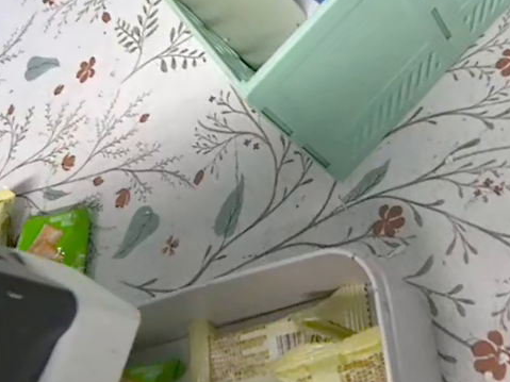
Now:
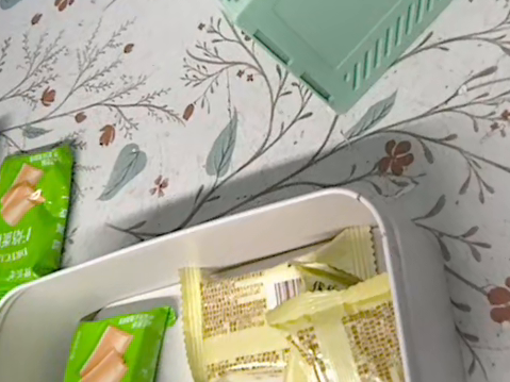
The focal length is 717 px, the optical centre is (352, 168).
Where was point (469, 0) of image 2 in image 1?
[454, 79]
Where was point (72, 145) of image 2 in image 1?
[90, 207]
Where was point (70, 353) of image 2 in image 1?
out of view
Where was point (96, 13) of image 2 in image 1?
[114, 85]
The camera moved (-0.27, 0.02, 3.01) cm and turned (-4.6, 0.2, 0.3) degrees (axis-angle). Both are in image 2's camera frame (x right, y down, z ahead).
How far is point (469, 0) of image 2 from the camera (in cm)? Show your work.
In image 1: (454, 79)
Lens distortion: small, but non-square pixels can throw off triangulation
Estimated depth ~ 31.8 cm
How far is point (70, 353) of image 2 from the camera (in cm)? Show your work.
In image 1: out of view, so can't triangulate
Estimated depth ~ 32.7 cm
